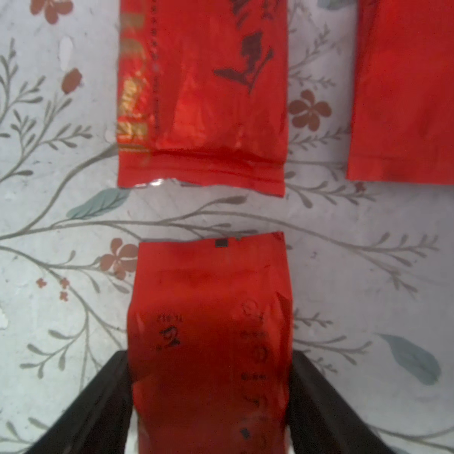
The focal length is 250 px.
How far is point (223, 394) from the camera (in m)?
0.08
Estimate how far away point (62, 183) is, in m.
0.10
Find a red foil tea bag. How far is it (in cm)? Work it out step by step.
Pixel: (209, 314)
Endpoints: (128, 343), (291, 343)
Size in the image = 291 - 128 = 163 px
True size ≈ 5.2 cm
Distance = focal length · true size / size in the image = 250 · 5.2 / 163 = 8.0 cm
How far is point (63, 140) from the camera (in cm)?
10.0
